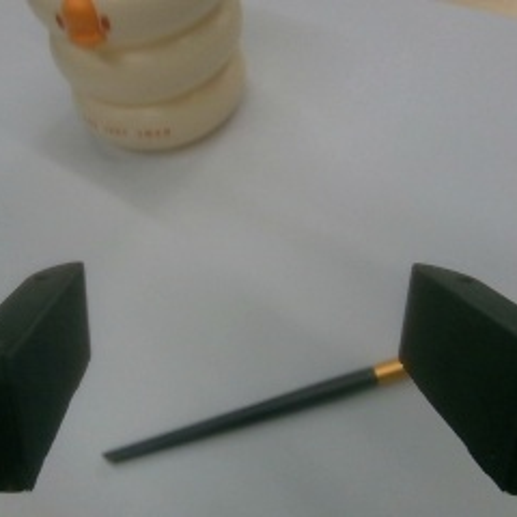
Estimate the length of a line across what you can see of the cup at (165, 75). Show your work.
Physical span ≈ 9.4 cm
Endpoints: (63, 75), (242, 75)
Span in the image = 242 - 63 = 179 px
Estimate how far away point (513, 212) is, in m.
0.214
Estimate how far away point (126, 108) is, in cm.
24.0
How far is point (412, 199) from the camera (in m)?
0.227
